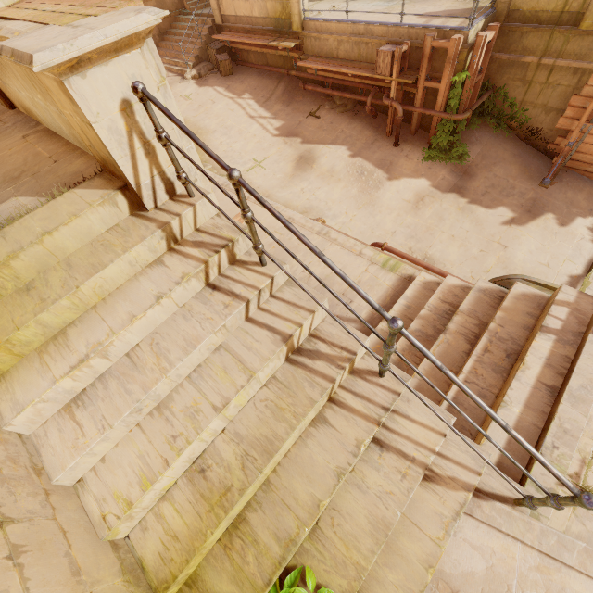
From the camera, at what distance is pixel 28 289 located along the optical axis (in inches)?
98.2

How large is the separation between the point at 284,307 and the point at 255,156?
10173mm

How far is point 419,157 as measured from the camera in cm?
1025

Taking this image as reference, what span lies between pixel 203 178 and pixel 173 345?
75.0 inches

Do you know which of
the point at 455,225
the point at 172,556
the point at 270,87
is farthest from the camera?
the point at 270,87

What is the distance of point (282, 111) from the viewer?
12320 millimetres

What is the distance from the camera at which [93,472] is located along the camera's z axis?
2.19m

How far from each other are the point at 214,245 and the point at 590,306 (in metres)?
4.85

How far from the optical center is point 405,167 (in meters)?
10.2

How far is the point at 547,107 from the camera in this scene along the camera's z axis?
369 inches

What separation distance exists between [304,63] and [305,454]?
13239 millimetres

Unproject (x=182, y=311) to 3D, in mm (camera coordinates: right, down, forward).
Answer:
(-1040, 139, 2695)

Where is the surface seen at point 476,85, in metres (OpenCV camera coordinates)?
(5.67, -6.63, 9.33)

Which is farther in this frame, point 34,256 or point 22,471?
point 34,256

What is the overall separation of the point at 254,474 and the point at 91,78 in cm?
312

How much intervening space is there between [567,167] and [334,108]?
27.2ft

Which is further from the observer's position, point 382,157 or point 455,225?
point 382,157

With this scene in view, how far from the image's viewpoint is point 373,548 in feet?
7.39

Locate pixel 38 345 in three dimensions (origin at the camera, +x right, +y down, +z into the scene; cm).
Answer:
(-210, 40, 241)

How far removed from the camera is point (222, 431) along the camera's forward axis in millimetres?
2471

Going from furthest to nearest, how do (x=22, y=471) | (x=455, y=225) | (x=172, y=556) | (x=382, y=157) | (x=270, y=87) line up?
(x=270, y=87) > (x=382, y=157) > (x=455, y=225) > (x=172, y=556) > (x=22, y=471)

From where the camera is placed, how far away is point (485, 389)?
379 centimetres
